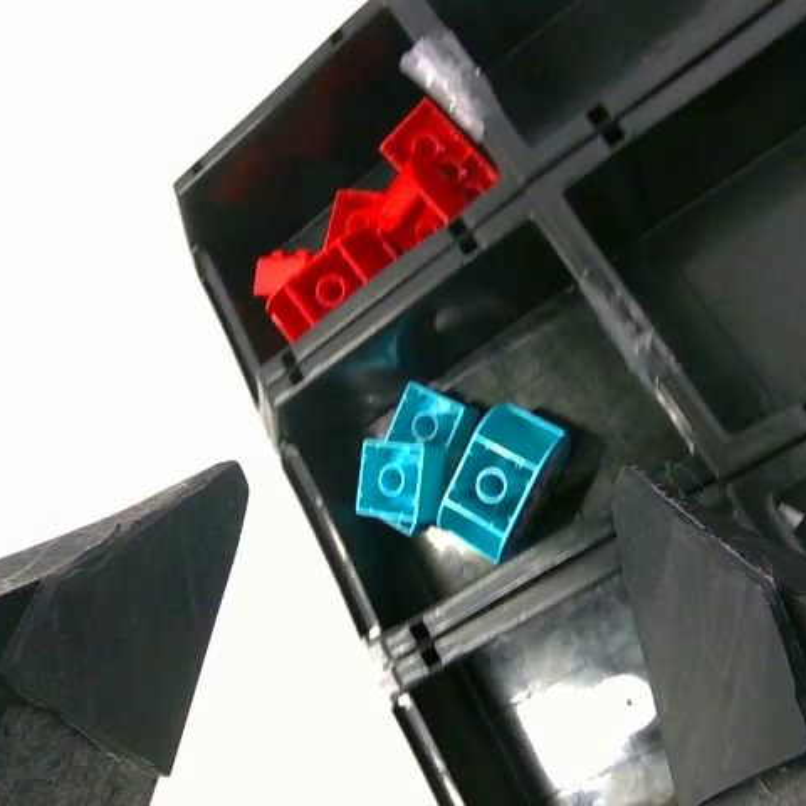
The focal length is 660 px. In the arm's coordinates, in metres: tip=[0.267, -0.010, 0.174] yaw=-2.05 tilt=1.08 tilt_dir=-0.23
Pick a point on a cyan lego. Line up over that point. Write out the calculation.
Cyan lego: at (516, 452)
Going straight down, the gripper lands at: (596, 491)
Offset right in the picture ≈ -0.025 m
Offset up in the picture ≈ 0.015 m
Picture right, in the arm's axes = (cos(yaw), sin(yaw)) = (cos(-2.05), sin(-2.05)) = (-0.461, -0.887)
Picture up, in the arm's axes = (-sin(yaw), cos(yaw)) = (0.887, -0.461)
Move = offset right · picture right + offset up · picture up = -0.025 · (-0.461, -0.887) + 0.015 · (0.887, -0.461) = (0.025, 0.015) m
New position = tip + move = (0.267, -0.010) + (0.025, 0.015) = (0.292, 0.005) m
Distance to move = √(0.025² + 0.015²) = 0.029 m
Already lined up (within 0.02 m)? 0.029 ≥ 0.02, so no
